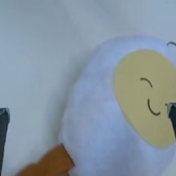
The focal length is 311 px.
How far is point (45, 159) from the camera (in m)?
0.145
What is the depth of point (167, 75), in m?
0.163
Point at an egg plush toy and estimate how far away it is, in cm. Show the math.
Pixel: (123, 123)
Endpoints: (64, 110), (160, 173)
Size in pixels = sqrt((160 - 64)**2 + (173 - 110)**2) = 115 px
Actual size ~ 5.4 cm
Depth = focal length * actual size / size in pixels = 311 * 5.4 / 115 = 14.6 cm
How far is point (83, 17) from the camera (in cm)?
20.7
